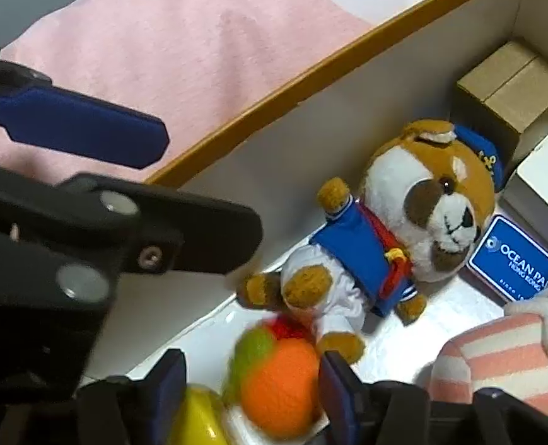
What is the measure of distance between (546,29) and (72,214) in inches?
9.45

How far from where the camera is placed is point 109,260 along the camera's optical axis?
7.2cm

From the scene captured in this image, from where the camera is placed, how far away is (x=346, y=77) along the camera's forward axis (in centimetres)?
16.4

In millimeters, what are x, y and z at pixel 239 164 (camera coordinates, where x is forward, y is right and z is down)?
(161, -12, -20)

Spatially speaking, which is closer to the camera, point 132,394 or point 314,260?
point 132,394

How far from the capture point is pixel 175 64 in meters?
0.203

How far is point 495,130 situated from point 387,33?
85 millimetres

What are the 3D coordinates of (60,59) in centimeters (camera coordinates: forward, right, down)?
(20.0, -10.2, -8.0)

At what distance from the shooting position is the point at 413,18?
6.37 inches

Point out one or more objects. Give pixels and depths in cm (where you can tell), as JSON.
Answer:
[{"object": "blue Ocean Park card", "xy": [513, 260], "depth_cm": 21.7}, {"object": "sailor bear plush", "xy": [395, 235], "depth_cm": 19.5}, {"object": "brown carton", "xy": [513, 96], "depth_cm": 20.2}, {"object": "yellow toy", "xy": [205, 429], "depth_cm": 16.9}, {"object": "blurred orange knitted fruit", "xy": [281, 391], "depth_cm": 18.0}, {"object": "open orange-rimmed box", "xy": [362, 33]}]

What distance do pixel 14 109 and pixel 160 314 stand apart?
12.8 centimetres

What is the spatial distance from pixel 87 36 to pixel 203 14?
0.192 ft

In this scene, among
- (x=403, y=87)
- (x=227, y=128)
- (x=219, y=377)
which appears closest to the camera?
(x=227, y=128)

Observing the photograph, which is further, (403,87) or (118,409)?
(403,87)

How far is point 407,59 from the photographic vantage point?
0.177m

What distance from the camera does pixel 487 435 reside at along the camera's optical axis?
6.8cm

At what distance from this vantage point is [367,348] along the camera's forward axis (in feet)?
0.728

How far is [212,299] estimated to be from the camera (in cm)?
23.3
